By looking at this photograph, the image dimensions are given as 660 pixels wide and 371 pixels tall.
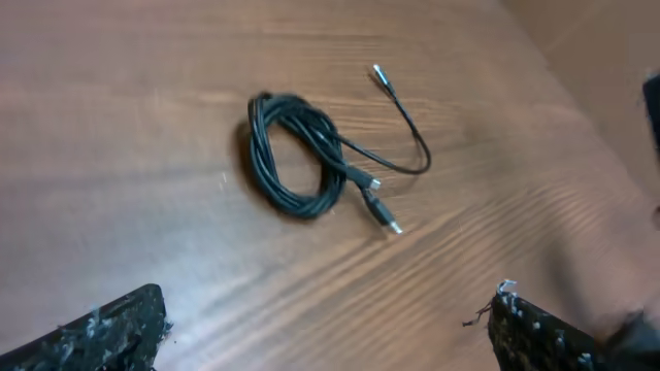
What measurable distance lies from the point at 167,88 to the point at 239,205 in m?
0.119

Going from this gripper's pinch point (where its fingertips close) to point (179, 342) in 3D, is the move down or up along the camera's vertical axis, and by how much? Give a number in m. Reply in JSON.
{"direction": "down", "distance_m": 0.060}

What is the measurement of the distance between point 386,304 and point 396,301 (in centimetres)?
1.2

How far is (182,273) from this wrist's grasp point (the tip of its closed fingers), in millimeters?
158

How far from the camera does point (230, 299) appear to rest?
22.5cm

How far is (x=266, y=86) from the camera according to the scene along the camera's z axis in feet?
1.102

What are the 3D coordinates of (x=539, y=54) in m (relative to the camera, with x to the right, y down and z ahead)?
(0.543, -0.344, 0.864)

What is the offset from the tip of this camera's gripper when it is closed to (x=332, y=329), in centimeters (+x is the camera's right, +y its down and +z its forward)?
(0.2, 7.3, 15.4)

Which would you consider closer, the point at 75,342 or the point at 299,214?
the point at 75,342

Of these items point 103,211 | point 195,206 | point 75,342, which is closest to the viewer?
point 75,342

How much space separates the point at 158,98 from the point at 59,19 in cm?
9.6

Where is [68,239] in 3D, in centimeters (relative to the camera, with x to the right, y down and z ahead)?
(-15.6, 3.2, 19.7)

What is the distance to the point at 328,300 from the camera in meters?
0.258

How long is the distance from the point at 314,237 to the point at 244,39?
224mm

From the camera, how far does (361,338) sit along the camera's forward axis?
25.7 cm

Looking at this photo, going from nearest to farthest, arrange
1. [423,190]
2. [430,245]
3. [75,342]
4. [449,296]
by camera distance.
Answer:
[75,342]
[449,296]
[430,245]
[423,190]

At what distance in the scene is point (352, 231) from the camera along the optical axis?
0.987 feet

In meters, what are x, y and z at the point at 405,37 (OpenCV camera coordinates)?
(0.120, -0.238, 0.535)

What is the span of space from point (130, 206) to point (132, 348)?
0.166 m

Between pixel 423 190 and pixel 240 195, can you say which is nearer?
pixel 240 195

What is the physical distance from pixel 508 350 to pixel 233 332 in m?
0.178

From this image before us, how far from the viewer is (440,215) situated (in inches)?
14.53

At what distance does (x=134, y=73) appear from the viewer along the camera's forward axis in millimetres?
271

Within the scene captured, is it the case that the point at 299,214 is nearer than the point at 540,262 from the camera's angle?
Yes

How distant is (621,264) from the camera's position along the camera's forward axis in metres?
0.522

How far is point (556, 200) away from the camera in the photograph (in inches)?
20.37

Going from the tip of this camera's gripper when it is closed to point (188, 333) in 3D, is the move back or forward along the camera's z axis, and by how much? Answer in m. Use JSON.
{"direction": "forward", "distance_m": 0.108}
